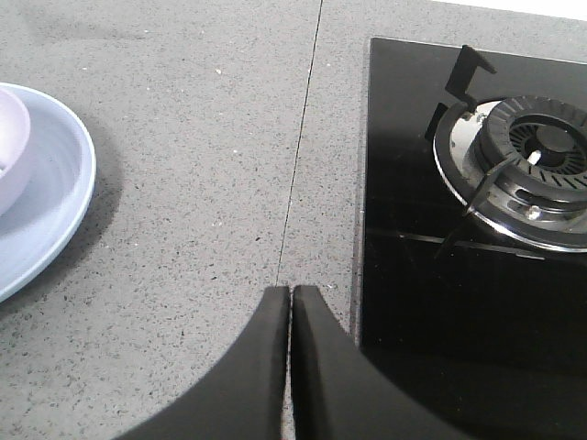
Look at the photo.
Operator: Find the depth of the spot at pixel (459, 77). Roughly is fine.
Robot: 43 centimeters
Operator: Work out how far the spot at pixel (155, 395) is from the camera's viewpoint. Roughly is fine.
Robot: 28 centimeters
Operator: Now find how far the spot at pixel (356, 398) is from the spot at pixel (439, 387). Roughly is fine.
Robot: 25 centimeters
Operator: From the camera, how far is the spot at pixel (439, 387)? Roughly is fine.
Robot: 29 centimeters
Operator: From this vantage point, how far off is the spot at pixel (257, 296)? Roughly is fine.
Robot: 33 centimeters
Operator: Assess if the spot at pixel (246, 230) is at a larger distance from the camera than the spot at pixel (356, 398).
Robot: yes
